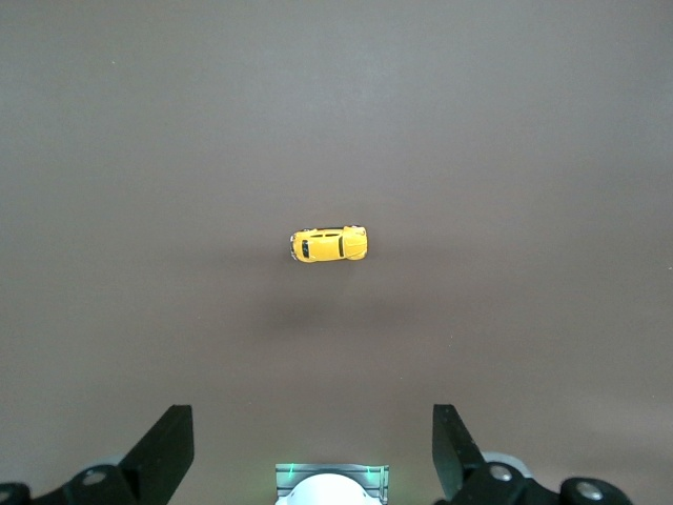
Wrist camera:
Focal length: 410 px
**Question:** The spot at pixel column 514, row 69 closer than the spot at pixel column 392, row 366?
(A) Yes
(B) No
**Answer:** (A)

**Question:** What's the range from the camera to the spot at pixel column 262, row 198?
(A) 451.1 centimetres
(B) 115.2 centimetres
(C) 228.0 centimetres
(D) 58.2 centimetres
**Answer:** (D)

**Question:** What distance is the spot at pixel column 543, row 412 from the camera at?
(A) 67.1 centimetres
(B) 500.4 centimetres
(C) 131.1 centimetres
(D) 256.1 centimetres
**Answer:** (A)

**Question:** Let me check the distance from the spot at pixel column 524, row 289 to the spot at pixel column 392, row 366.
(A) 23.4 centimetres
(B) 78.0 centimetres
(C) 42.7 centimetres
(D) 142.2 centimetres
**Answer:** (A)

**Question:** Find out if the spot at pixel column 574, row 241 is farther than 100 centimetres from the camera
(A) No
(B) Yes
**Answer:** (A)

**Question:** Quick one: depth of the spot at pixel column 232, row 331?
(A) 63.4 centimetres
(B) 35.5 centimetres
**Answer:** (A)

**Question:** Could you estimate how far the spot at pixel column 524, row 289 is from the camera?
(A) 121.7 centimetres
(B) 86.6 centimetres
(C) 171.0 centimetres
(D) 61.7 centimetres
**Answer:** (D)

